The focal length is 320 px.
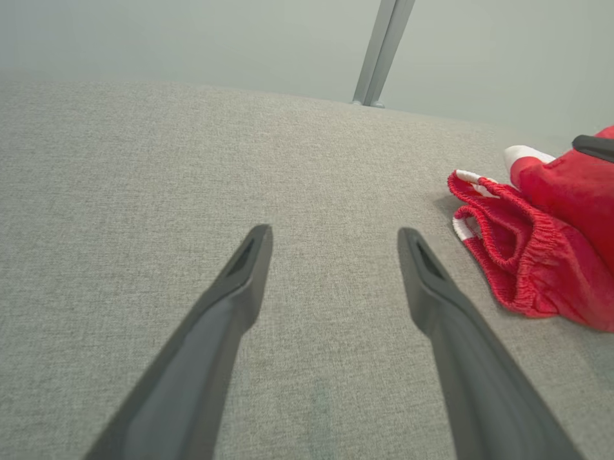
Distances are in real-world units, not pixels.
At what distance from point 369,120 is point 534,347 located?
286 millimetres

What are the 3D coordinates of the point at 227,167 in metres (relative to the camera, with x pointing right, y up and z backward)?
(-0.065, 0.050, -0.257)

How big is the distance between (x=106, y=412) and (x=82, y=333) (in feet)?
0.133

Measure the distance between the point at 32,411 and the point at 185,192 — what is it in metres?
0.144

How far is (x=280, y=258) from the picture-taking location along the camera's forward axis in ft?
0.684

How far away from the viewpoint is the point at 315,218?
23.8cm

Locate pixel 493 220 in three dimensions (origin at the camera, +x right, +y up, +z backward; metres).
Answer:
(0.148, 0.007, -0.240)

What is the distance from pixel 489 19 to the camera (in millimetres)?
616

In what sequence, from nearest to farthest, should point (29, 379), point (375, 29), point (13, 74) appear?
point (29, 379) < point (13, 74) < point (375, 29)

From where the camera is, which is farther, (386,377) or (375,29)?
(375,29)

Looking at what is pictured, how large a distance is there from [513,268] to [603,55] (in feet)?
2.901

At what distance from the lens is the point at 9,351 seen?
5.75 inches

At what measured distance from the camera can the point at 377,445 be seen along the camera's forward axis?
0.510 feet

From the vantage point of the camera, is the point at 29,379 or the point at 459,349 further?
the point at 29,379

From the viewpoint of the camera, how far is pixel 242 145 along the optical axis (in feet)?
0.926

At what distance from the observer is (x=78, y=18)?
0.493 m

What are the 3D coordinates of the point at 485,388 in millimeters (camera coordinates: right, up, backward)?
(36, -32, -61)

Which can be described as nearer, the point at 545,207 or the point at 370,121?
the point at 545,207

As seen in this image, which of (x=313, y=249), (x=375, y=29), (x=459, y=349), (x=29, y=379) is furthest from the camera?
(x=375, y=29)

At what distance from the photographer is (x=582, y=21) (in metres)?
0.632

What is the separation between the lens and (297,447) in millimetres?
148

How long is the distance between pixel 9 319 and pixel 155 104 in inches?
8.79
